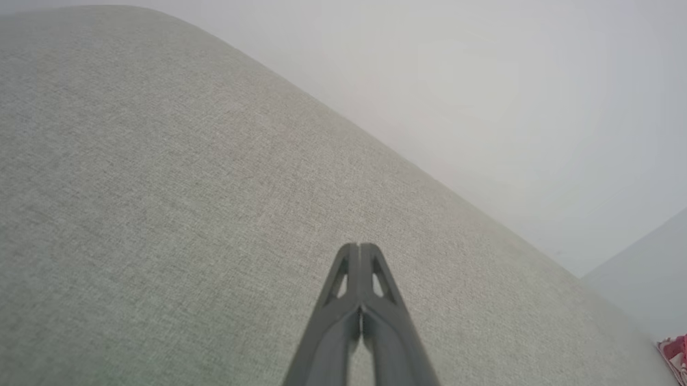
camera depth of pixel [454, 203] (cm):
35.6
front-most of pixel [141, 193], pixel [620, 356]:
pixel [141, 193]
depth at pixel [94, 172] (cm):
18.8
